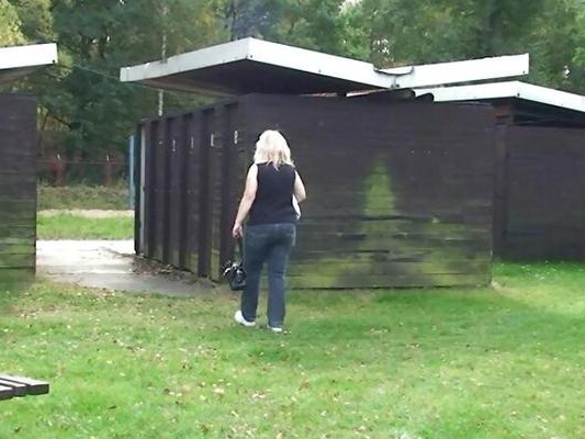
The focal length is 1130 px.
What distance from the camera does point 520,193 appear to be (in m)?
15.3

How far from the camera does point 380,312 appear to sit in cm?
1051

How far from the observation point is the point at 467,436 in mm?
5919

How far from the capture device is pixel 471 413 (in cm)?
630

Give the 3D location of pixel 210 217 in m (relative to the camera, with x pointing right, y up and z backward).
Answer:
(-0.88, 0.02, -12.17)

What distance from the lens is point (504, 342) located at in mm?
8801

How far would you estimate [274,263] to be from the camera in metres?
9.05

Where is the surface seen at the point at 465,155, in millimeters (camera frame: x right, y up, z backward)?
(1846, 684, -12145)

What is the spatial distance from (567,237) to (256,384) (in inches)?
371

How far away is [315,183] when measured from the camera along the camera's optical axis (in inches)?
452

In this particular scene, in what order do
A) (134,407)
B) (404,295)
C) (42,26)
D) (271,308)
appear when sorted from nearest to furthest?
(134,407) → (271,308) → (404,295) → (42,26)

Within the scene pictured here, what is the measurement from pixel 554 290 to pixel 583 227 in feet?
11.3

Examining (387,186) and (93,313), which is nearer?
(93,313)

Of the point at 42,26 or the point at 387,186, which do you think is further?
the point at 42,26

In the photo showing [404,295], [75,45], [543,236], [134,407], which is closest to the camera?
[134,407]

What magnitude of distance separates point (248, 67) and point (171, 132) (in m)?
3.45

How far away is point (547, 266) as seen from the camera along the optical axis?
1490cm

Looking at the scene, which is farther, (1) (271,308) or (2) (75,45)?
(2) (75,45)

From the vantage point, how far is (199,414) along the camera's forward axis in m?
6.14

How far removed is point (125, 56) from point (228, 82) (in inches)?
1333

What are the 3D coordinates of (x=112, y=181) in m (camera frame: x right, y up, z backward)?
(-6.21, 1.31, -39.02)

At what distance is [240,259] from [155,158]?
4286mm

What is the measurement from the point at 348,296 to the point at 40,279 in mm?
3265
